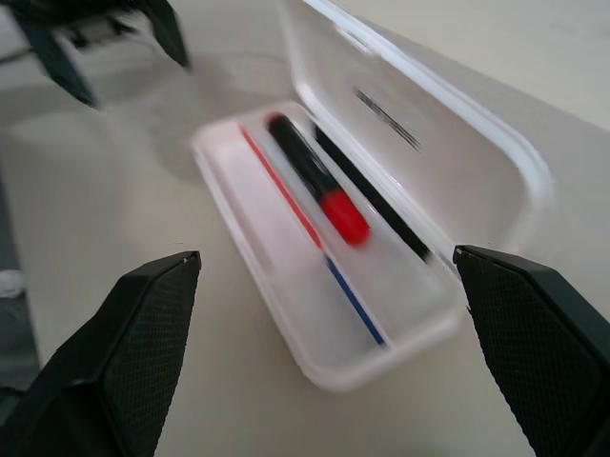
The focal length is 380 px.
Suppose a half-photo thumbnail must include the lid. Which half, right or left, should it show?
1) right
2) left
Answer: 1
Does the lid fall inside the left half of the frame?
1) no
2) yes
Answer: 1
